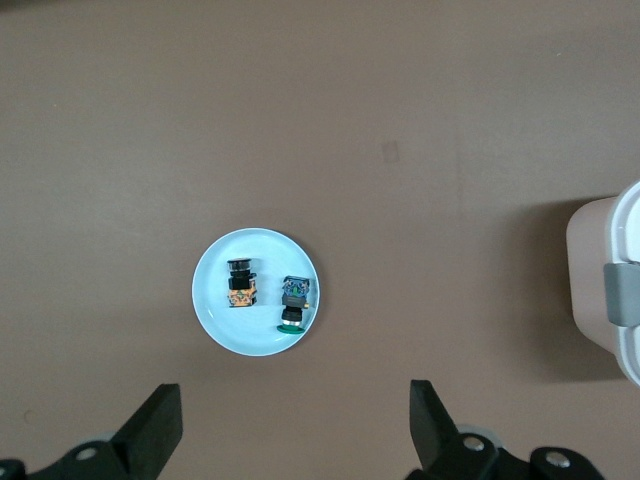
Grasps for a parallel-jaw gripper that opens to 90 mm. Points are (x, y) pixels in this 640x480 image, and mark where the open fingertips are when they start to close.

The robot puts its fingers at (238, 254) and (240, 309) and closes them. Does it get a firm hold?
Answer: Yes

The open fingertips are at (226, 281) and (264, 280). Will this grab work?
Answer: Yes

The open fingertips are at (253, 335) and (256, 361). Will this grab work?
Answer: Yes

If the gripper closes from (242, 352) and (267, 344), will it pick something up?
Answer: No

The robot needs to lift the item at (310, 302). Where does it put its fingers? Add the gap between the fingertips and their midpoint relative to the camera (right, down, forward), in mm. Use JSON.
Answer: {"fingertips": [[277, 311], [326, 295]], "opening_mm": 75, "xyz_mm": [-30, 85, 558]}

